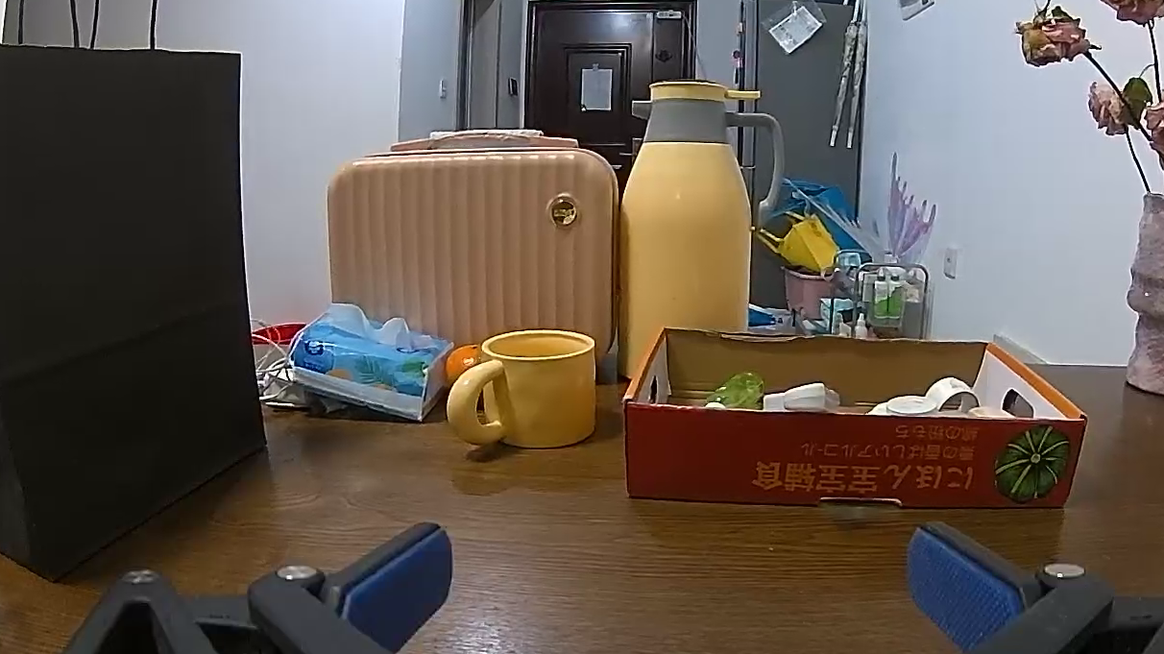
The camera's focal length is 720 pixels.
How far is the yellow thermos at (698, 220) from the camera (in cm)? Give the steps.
Physical size ≈ 24.9 cm
Endpoints: (685, 326), (715, 83)
Size in the image = sqrt((715 - 685)^2 + (326 - 83)^2) = 245 px
Distance from the camera = focal length * physical size / size in the image = 720 * 24.9 / 245 = 73.2 cm
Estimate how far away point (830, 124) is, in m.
3.134
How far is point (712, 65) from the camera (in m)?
4.593
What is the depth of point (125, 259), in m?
0.366
